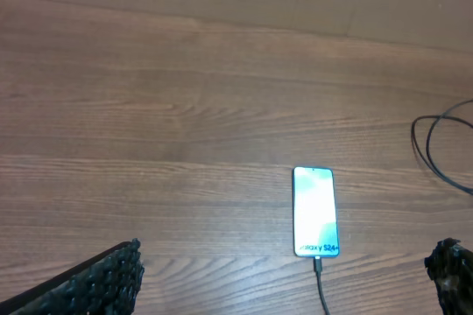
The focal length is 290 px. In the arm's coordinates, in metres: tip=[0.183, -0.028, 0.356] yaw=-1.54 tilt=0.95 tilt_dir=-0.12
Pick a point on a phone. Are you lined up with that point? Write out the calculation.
Phone: at (316, 228)
Going straight down, the gripper lands at: (224, 295)
Error right in the picture ≈ 0.144 m
Error up in the picture ≈ 0.103 m
Picture right, in the arm's axes = (cos(yaw), sin(yaw)) = (cos(-1.54), sin(-1.54)) = (0.031, -1.000)
Picture up, in the arm's axes = (-sin(yaw), cos(yaw)) = (1.000, 0.031)
Move = error right × picture right + error up × picture up = 0.144 × (0.031, -1.000) + 0.103 × (1.000, 0.031) = (0.107, -0.141) m
New position = tip + move = (0.183, -0.028) + (0.107, -0.141) = (0.290, -0.169) m
Distance to move = √(0.107² + (-0.141)²) = 0.177 m
Lined up (within 0.02 m)? 0.177 ≥ 0.02, so no
